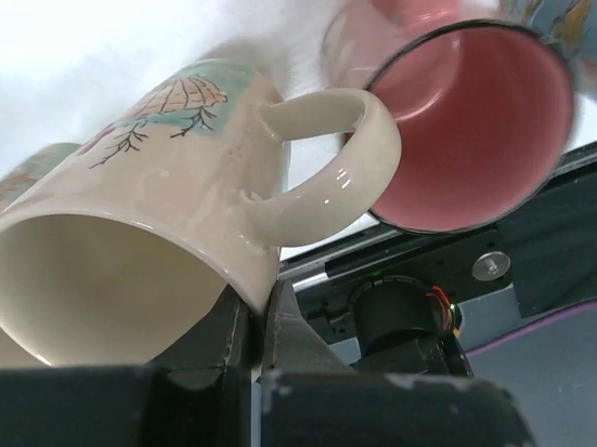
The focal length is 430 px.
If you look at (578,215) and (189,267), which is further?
(578,215)

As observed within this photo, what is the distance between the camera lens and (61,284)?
14.3 centimetres

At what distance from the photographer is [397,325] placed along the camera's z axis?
0.305m

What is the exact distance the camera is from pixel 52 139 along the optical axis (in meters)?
0.280

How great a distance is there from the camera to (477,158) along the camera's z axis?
18.2 cm

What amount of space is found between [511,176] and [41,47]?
0.261 m

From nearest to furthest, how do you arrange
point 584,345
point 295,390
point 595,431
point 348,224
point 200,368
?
point 295,390
point 200,368
point 348,224
point 584,345
point 595,431

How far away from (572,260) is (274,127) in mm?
306

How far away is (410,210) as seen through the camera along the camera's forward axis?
0.595 ft

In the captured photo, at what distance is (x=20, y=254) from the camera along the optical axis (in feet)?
0.410

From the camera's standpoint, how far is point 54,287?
141 millimetres

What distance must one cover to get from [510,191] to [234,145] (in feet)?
0.345

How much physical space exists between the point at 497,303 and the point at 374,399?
39.8 centimetres

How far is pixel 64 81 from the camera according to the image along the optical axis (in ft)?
0.846

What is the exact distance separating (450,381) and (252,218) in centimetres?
9.1

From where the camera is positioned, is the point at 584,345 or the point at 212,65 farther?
the point at 584,345

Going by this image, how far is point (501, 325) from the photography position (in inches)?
15.87

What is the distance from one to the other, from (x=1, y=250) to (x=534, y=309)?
409 mm

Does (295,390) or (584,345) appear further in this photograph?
(584,345)

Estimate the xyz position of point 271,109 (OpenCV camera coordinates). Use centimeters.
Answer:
(-1.1, -4.4, 16.6)

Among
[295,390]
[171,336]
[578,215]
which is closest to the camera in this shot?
[295,390]

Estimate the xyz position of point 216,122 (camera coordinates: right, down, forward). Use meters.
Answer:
(-0.028, -0.034, 0.145)

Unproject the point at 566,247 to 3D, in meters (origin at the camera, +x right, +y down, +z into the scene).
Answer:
(0.213, 0.019, 0.347)
